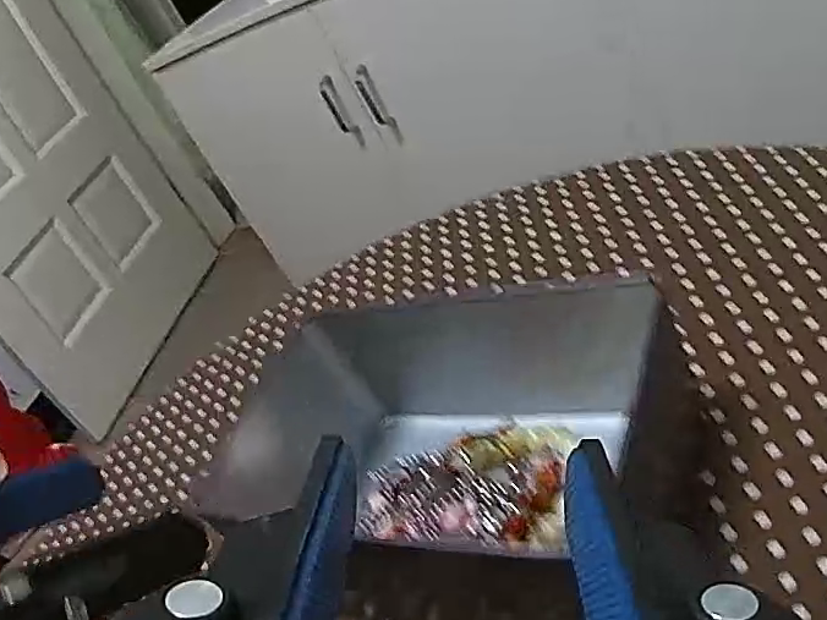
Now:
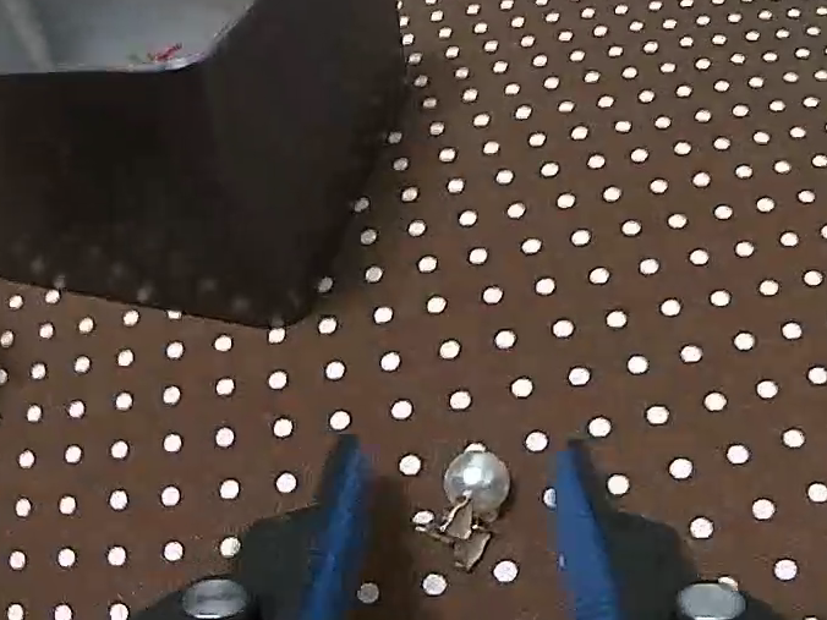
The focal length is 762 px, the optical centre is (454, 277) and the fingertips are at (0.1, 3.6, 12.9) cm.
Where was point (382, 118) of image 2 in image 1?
[696, 457]
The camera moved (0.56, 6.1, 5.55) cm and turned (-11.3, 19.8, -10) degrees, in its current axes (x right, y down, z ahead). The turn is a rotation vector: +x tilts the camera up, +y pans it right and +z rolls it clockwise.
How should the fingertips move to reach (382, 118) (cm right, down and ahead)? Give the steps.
Same point in image 1: (696, 457)
Lens distortion: too large to triangulate
Estimated depth ~ 19.4 cm
Right of the camera = (x - centre x) * depth / focal length = (382 - 454) * 19.4 / 762 = -1.8 cm
Down from the camera = (y - centre y) * depth / focal length = (118 - 277) * 19.4 / 762 = -4.0 cm
Offset = (right, down, depth) - fingertips = (-1.8, -4.0, 19.4) - (0.1, 3.6, 12.9) = (-1.9, -7.6, 6.5) cm
Would the fingertips close on that exact spot? no
